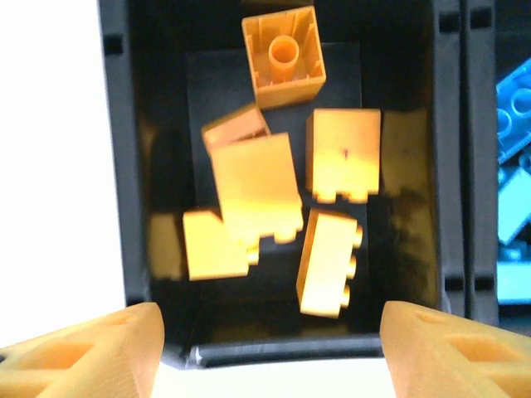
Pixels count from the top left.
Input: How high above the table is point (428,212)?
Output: It's 0.071 meters up.
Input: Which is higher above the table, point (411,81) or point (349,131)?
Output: Point (411,81) is higher.
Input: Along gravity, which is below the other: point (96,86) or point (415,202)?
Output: It's point (96,86).
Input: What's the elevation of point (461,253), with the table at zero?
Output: It's 0.078 meters up.
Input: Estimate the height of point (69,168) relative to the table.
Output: It's 0.000 meters up.
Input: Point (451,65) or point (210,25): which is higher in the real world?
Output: Point (451,65) is higher.
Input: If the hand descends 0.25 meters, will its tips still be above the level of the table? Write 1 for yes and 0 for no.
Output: 0
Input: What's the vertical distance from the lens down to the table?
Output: It's 0.190 meters up.
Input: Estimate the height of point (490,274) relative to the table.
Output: Its height is 0.079 meters.
